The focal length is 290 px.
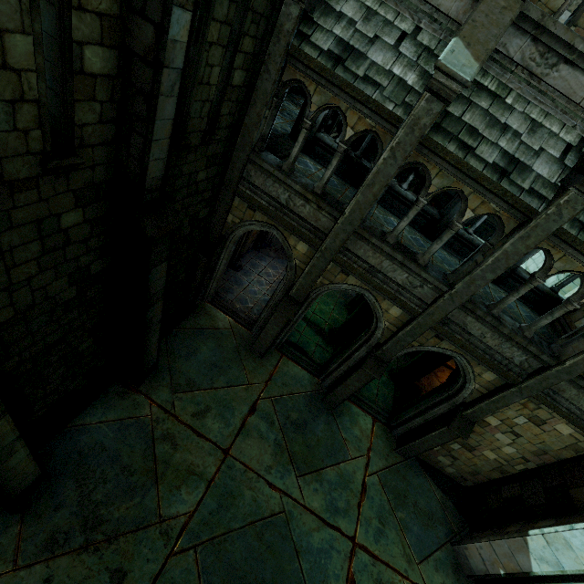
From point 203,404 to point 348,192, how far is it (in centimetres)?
920

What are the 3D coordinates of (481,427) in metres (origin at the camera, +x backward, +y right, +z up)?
(-9.06, 5.88, -4.21)

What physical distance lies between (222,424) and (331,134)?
1620 cm

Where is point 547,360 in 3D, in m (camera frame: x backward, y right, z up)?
(-7.24, 6.32, -1.71)

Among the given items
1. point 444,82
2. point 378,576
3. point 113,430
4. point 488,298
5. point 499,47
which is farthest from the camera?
point 488,298

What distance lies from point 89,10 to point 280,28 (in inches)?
155

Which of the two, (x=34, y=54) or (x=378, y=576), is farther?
(x=378, y=576)

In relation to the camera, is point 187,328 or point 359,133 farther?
point 187,328

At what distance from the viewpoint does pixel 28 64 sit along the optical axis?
284cm

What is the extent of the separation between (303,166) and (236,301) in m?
5.97

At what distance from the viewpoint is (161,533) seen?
6.45m

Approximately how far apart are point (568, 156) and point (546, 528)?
28.9ft

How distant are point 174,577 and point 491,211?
1021cm

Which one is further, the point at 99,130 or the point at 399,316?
the point at 399,316

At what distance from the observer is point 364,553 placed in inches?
314

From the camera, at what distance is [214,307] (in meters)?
11.3

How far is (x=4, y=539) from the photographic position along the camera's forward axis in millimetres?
5434

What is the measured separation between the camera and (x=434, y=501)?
999 cm

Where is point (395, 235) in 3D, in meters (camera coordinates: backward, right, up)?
(-7.32, 2.60, 1.41)

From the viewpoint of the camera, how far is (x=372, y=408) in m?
11.5

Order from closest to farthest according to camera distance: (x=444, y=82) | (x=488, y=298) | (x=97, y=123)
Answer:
1. (x=97, y=123)
2. (x=444, y=82)
3. (x=488, y=298)

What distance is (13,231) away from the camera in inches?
145

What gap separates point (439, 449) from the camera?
10.2 metres
